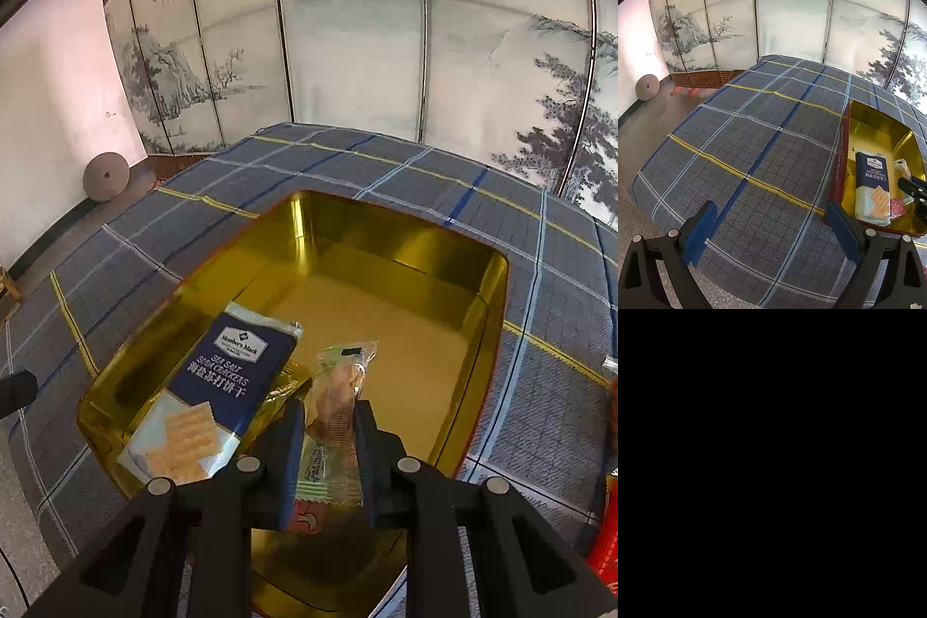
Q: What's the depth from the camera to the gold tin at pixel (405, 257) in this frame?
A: I'd estimate 8.8 inches.
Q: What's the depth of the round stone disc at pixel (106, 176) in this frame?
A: I'd estimate 79.3 inches.
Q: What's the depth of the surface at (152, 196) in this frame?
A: I'd estimate 15.6 inches.
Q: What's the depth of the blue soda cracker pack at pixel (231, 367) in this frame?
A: I'd estimate 5.7 inches.
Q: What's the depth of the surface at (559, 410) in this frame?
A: I'd estimate 5.4 inches.
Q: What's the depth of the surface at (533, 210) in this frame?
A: I'd estimate 11.5 inches.
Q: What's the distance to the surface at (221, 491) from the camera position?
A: About 2.4 inches from the camera.
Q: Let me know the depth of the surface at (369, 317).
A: About 8.0 inches from the camera.
